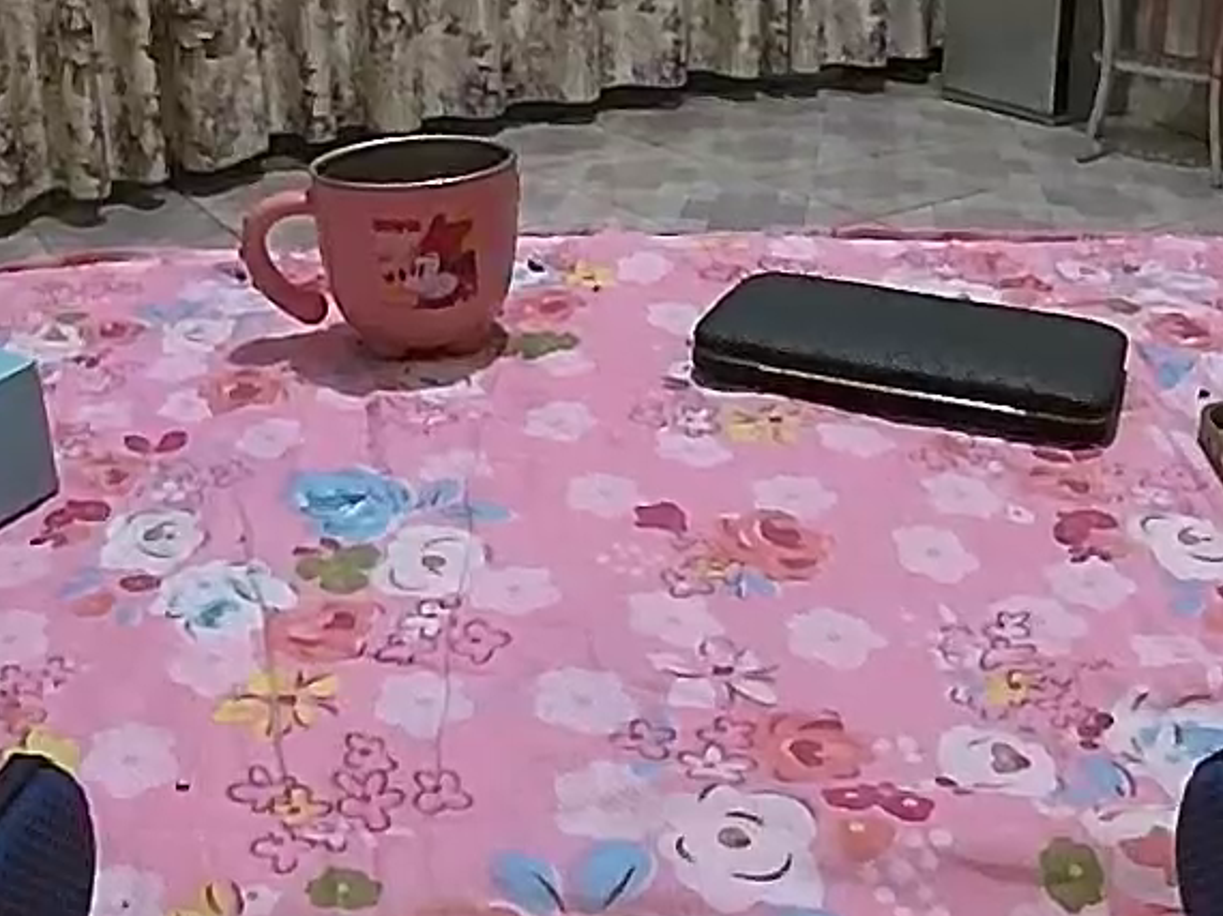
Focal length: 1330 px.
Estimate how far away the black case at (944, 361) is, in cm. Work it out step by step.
Real size ≈ 15.2 cm
Opposite edges: (700, 323), (1122, 390)
Size in the image = √((1122 − 700)² + (390 − 323)²) = 427 px
Distance = focal length × real size / size in the image = 1330 × 15.2 / 427 = 47.3 cm
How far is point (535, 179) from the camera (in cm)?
241.6
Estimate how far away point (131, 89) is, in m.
2.246
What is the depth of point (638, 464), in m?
0.412
